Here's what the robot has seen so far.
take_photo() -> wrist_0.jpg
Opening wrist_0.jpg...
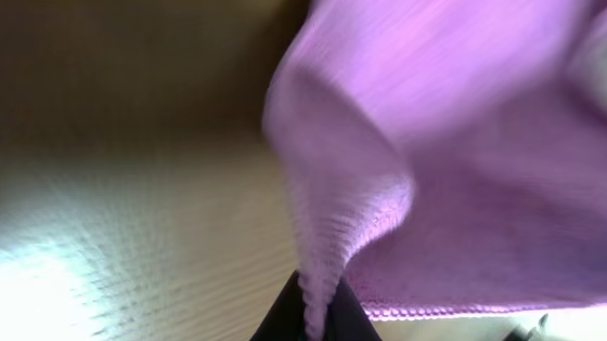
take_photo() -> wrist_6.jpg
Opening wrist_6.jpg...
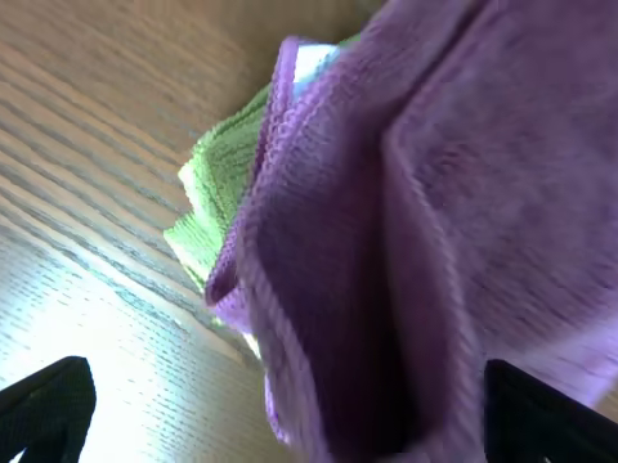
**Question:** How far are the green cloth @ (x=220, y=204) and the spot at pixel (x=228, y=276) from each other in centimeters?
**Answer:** 3.1

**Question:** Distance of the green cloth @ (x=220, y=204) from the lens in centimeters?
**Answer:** 16.1

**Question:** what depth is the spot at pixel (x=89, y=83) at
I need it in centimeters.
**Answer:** 19.4

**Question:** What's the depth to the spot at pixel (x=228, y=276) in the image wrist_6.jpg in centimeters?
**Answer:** 14.6

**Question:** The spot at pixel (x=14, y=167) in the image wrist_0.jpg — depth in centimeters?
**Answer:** 8.4

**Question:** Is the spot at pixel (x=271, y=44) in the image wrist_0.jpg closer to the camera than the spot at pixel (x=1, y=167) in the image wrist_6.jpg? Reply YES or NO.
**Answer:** YES.

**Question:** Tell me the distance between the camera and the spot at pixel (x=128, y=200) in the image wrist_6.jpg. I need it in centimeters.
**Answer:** 20.5

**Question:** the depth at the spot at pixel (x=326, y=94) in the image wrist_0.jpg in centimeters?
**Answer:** 13.1

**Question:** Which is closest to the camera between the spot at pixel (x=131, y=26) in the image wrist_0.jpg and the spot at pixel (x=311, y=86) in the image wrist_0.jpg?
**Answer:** spot at pixel (x=131, y=26) in the image wrist_0.jpg

